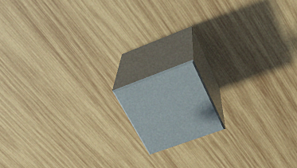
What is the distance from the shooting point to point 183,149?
199 mm

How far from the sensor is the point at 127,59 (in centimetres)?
16.9

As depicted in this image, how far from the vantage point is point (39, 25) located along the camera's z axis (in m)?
0.17

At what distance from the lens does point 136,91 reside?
151 millimetres
